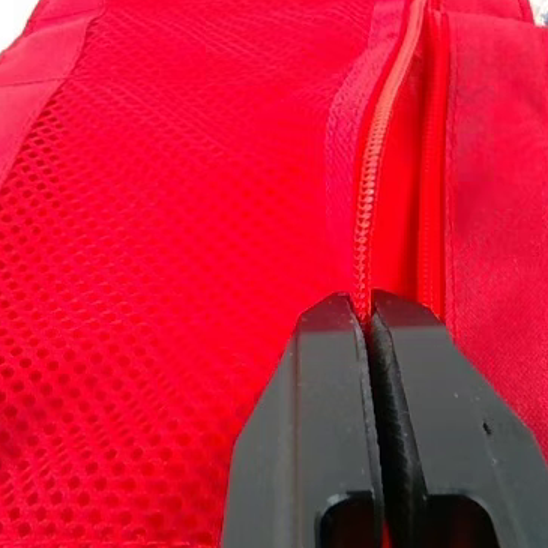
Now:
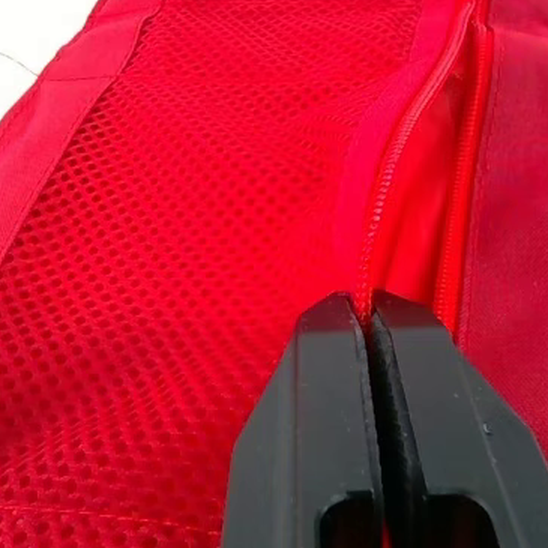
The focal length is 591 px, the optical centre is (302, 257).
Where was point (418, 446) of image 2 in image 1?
on the gripper
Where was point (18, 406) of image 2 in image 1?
moved
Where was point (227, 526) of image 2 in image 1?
on the gripper
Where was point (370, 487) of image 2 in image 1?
on the gripper
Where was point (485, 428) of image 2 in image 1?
on the gripper
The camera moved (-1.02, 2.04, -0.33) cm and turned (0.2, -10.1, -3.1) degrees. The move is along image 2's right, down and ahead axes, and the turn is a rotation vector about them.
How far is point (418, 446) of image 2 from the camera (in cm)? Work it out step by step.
In image 1: it moves with the camera, so can't triangulate
Depth by eye ≈ 6.0 cm
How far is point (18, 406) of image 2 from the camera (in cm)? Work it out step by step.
In image 1: it moved, so can't triangulate
Depth by eye ≈ 11.4 cm
